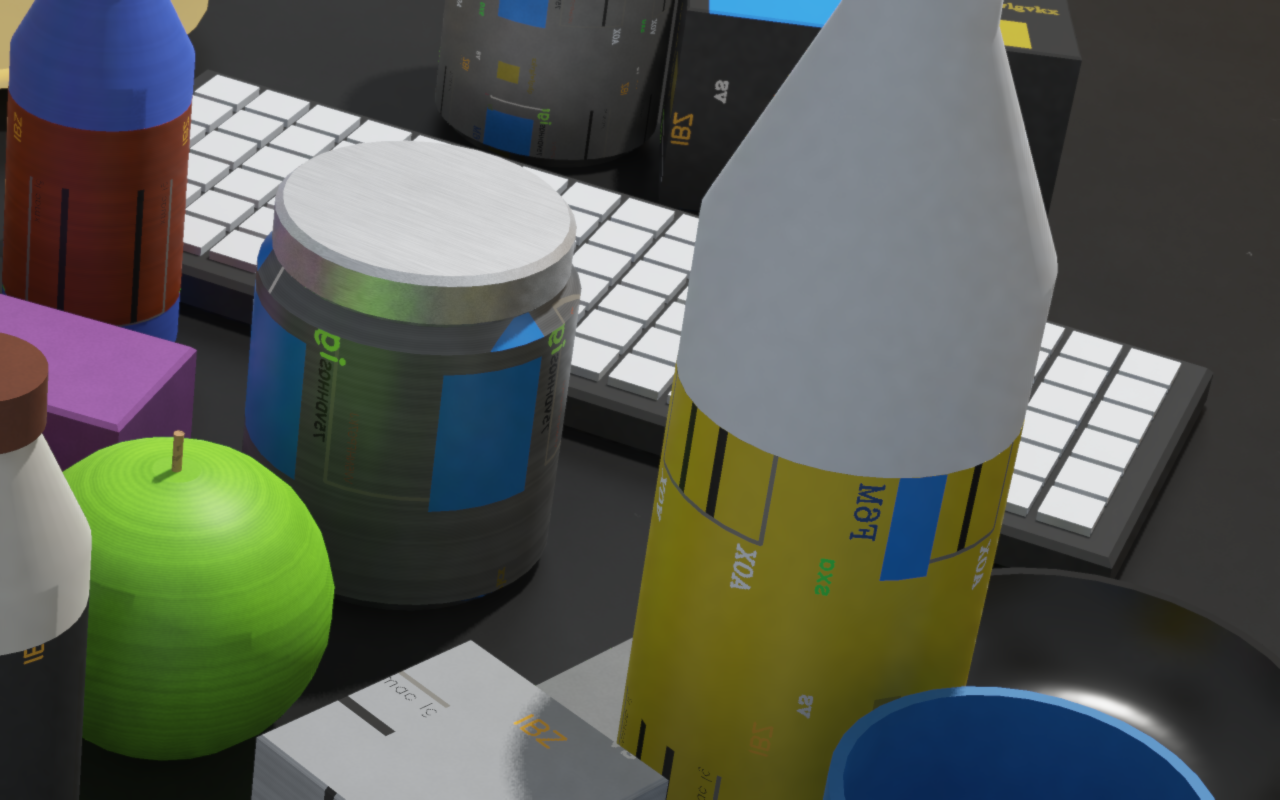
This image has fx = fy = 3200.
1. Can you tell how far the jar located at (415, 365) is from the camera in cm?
Approx. 81.2 centimeters.
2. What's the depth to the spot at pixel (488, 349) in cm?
Approx. 81.6 centimeters.
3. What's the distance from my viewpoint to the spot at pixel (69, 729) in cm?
Approx. 70.6 centimeters.
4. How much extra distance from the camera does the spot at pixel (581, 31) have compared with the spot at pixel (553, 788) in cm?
Approx. 41.1 centimeters.
